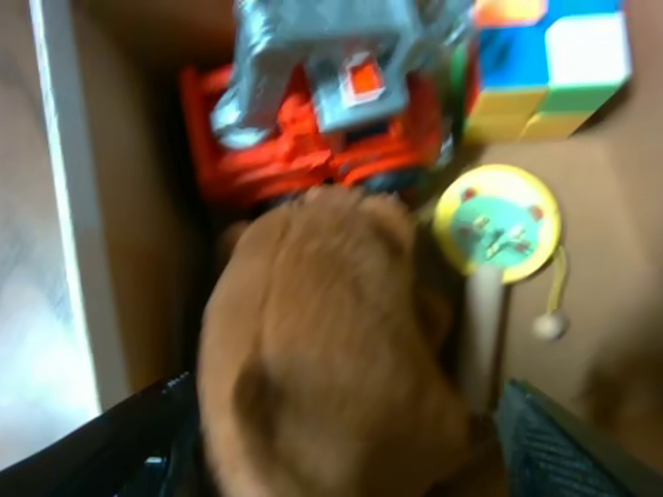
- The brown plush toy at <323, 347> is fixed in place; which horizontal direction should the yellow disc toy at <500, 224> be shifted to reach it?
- left
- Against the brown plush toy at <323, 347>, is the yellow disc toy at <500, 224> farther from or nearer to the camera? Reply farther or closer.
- farther
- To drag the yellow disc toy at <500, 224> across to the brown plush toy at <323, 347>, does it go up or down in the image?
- down
